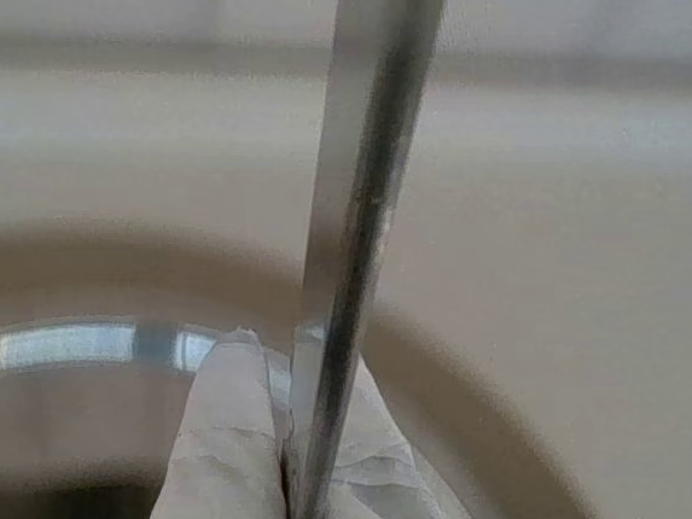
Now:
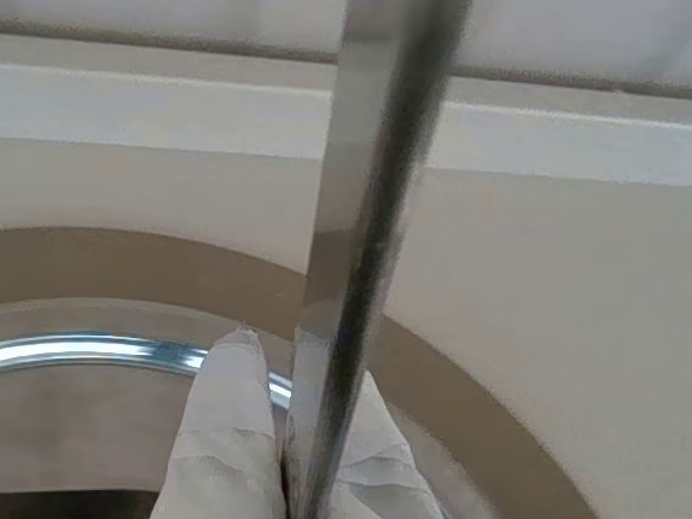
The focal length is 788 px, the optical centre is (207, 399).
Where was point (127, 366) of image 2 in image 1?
[118, 359]
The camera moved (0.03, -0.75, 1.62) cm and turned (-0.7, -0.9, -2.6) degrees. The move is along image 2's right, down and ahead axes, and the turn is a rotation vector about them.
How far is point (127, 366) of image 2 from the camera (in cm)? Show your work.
Match in image 1: (118, 359)
Lens distortion: small
Without the rotation = (118, 359) rotated by (0.7, 0.9, 2.6) degrees = (133, 346)
Disparity in y = 346 − 366 = -20 px
Pixels from centre = 346 − 399 = -53 px
Depth = (focal length × move down − pixels from centre × move ahead) ÷ disparity = (788 × (-0.75) − (-53) × 1.62) ÷ (-20) = (-591 − (-85.86)) ÷ (-20) = -505.14 ÷ (-20) = 25.3 cm
